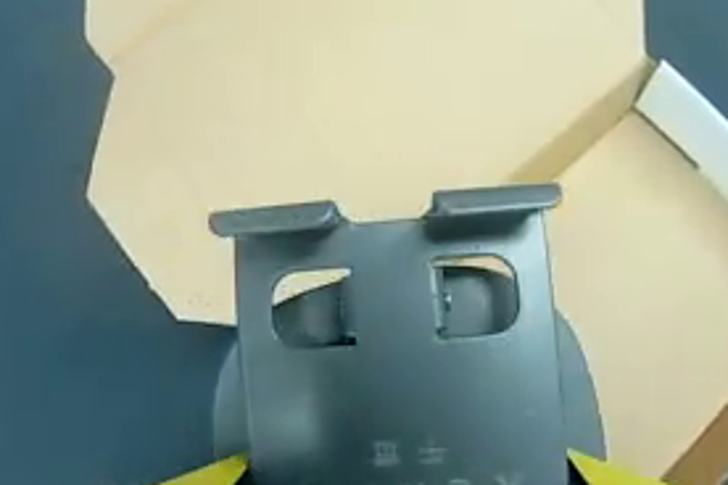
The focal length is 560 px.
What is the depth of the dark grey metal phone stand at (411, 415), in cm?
10.7
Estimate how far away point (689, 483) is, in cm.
20.3
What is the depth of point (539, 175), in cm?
24.2
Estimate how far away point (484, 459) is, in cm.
9.9
